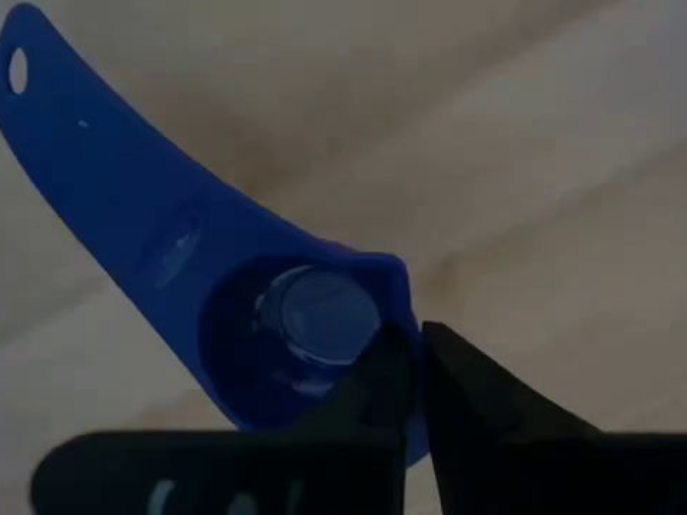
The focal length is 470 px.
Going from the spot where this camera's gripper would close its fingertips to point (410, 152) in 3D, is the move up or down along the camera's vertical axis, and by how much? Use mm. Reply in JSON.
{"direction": "up", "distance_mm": 54}

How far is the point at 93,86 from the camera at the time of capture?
4.02 inches

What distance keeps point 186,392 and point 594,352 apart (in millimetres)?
152

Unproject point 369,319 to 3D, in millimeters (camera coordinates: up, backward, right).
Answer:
(-15, -109, 6)

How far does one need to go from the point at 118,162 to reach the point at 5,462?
15.3 centimetres

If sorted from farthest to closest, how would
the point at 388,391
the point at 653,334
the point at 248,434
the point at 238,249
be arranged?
the point at 653,334, the point at 238,249, the point at 388,391, the point at 248,434

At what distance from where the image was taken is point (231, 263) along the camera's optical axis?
103mm

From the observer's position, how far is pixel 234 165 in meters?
0.149

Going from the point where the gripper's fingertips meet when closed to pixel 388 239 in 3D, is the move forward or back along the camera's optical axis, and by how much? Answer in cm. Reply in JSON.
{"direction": "forward", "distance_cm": 4.7}

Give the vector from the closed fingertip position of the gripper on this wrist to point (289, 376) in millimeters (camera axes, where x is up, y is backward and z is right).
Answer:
(-10, -8, -31)

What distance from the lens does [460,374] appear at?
0.243 feet

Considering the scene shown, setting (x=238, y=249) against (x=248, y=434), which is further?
(x=238, y=249)

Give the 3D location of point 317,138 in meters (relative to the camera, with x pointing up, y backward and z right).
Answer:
(0.037, -0.146, -0.008)

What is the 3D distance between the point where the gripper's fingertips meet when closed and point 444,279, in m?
0.055

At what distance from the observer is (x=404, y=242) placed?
6.12 inches

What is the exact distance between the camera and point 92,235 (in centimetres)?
11.1

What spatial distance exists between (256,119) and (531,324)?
0.117m

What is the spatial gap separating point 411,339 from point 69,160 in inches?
3.39

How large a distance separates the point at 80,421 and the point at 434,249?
147mm

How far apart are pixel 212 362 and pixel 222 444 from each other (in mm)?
81

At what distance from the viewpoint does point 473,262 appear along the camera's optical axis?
0.157 m

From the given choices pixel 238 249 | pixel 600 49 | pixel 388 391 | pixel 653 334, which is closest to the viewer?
pixel 388 391

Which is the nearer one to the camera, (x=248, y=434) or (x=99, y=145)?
(x=248, y=434)

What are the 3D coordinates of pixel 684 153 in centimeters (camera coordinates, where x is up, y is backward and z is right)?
(3.4, -14.4, 11.2)

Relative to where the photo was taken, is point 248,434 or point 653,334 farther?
point 653,334

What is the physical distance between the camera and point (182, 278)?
0.106 m

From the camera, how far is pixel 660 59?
0.136 m
